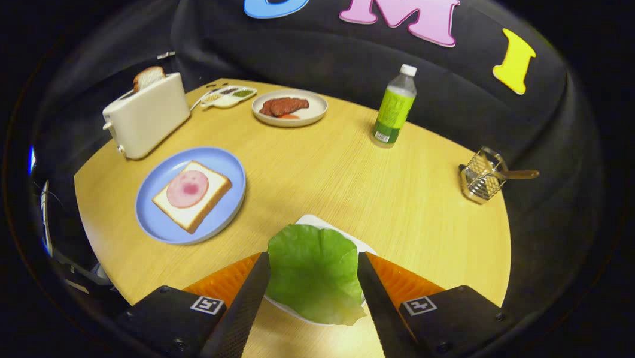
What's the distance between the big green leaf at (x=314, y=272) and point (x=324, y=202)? 13.1 cm
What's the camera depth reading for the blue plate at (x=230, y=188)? 28.9 cm
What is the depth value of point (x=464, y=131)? 51.9 cm
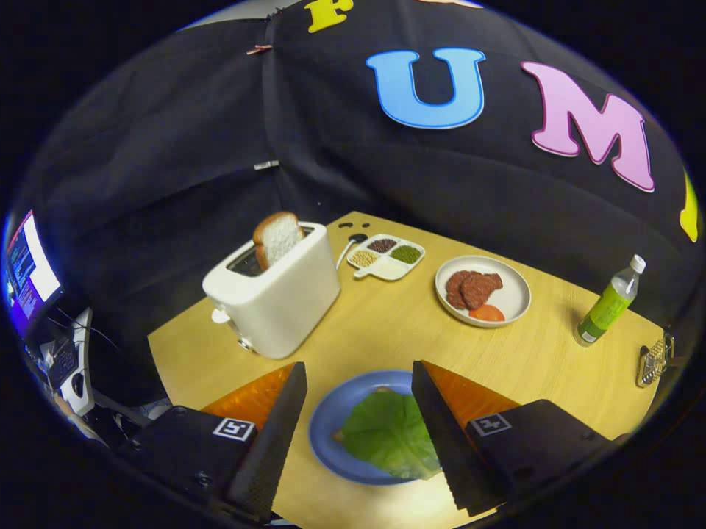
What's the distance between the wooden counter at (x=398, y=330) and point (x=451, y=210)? 43.4 cm
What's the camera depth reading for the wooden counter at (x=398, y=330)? 39.8 cm
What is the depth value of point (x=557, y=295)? 39.0 cm
